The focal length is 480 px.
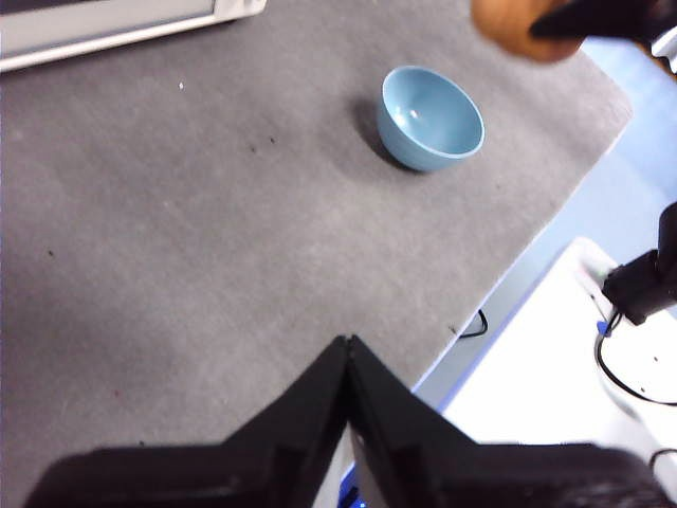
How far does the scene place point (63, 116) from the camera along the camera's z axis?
394 millimetres

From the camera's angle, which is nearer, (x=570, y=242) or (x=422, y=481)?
(x=422, y=481)

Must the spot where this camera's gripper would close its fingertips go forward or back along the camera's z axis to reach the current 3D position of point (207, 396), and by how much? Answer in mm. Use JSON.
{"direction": "forward", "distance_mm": 214}

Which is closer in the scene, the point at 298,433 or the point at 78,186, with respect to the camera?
the point at 298,433

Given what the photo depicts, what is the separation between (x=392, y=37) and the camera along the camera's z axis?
62.3 cm

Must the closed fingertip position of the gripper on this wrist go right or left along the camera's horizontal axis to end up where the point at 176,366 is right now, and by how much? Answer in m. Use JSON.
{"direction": "left", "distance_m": 0.121}

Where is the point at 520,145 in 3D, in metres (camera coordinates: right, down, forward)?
(0.225, -0.141, 0.621)

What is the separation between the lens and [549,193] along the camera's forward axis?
0.595 metres

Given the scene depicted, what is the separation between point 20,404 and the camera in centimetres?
29.4

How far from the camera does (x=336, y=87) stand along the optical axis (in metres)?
0.539

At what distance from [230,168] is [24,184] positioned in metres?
0.155

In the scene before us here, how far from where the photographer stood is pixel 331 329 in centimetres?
39.7

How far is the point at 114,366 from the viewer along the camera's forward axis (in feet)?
1.062

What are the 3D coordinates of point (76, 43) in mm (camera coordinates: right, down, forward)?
(-217, -170, 388)

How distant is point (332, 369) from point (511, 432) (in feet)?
1.208

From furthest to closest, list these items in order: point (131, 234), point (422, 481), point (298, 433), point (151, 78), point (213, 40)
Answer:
point (213, 40) → point (151, 78) → point (131, 234) → point (298, 433) → point (422, 481)

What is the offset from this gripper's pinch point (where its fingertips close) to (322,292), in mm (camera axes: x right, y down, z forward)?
(-22, 3, 288)

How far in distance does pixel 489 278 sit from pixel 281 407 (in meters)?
0.430

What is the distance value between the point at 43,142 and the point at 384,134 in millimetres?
301

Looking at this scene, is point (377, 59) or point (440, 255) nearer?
point (440, 255)

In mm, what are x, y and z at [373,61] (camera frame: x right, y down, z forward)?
(33, -235, 586)

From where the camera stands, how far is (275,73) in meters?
0.511

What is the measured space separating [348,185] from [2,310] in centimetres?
29.9

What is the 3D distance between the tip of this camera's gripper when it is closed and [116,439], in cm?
24.9

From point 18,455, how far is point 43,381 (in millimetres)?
44

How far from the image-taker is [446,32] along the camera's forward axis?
67.9 centimetres

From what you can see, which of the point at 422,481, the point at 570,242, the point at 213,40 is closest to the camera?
the point at 422,481
